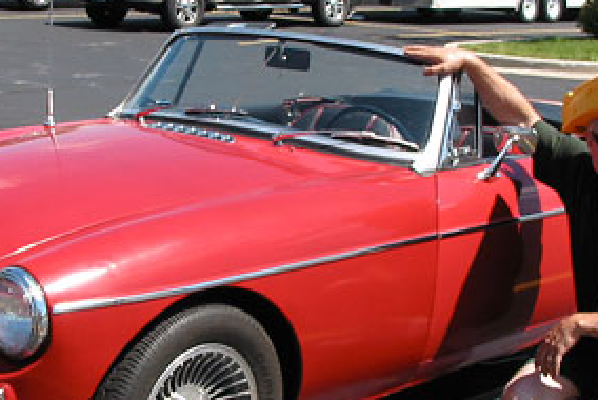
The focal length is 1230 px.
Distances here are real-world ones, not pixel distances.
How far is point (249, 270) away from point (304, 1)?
1881 centimetres

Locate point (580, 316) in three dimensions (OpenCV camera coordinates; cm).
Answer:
(90, 38, 403)

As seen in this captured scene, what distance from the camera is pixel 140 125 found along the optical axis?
191 inches

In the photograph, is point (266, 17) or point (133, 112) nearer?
point (133, 112)

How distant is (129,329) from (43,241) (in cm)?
38

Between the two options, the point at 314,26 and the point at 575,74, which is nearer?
the point at 575,74

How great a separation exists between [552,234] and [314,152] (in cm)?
98

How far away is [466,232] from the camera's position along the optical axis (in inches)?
169

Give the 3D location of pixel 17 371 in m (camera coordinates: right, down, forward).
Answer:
(-0.73, 0.45, 3.16)

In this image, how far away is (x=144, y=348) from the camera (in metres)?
3.30

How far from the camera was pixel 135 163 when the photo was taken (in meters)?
4.15

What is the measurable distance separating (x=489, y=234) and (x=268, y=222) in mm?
1032

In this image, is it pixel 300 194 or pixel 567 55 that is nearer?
pixel 300 194

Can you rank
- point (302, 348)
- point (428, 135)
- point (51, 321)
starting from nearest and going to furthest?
point (51, 321), point (302, 348), point (428, 135)

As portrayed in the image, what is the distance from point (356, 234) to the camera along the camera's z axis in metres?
3.90

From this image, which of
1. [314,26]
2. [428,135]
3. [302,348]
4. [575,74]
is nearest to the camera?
[302,348]

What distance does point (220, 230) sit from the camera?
3556 mm

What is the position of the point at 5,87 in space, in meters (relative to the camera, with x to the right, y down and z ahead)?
(-3.15, -1.21, 13.00)

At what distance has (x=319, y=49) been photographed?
4.87 metres

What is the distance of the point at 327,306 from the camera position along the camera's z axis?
12.5 ft

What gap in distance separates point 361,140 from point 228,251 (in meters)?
1.09

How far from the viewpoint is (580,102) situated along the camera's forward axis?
415 cm

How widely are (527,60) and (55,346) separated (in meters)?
14.3
